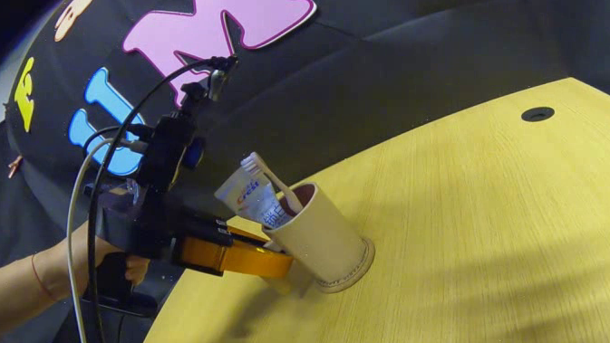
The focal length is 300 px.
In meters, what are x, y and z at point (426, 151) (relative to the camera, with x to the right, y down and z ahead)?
(0.191, -0.042, 0.437)

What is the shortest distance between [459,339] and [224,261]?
0.763 feet

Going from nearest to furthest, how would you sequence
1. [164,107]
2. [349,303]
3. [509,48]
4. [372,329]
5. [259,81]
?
[372,329] < [349,303] < [509,48] < [259,81] < [164,107]

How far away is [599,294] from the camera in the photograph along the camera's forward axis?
0.098m

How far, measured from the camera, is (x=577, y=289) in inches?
4.51

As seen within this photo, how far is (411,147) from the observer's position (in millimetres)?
482

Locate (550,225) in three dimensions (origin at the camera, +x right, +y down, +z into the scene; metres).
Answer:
(0.203, 0.042, 0.175)

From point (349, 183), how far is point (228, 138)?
0.983 ft

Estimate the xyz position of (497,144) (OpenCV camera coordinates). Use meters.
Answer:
(0.250, -0.054, 0.328)

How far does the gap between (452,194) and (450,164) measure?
7.8 cm

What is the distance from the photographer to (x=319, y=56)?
48.0 centimetres

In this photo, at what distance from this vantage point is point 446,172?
350 millimetres

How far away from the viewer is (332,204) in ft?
1.004

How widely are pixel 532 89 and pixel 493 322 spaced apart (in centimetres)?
48.6

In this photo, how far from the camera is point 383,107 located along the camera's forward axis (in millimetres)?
525

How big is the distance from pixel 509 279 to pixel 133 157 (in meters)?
0.842

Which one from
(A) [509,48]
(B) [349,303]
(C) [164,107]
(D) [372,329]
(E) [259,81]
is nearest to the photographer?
(D) [372,329]

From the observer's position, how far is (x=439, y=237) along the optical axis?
10.22 inches

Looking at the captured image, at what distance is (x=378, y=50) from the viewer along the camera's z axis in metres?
0.450

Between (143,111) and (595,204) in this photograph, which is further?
(143,111)

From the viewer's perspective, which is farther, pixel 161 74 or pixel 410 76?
pixel 161 74

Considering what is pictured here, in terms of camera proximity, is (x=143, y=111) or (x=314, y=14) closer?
(x=314, y=14)

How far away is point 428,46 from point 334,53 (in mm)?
159
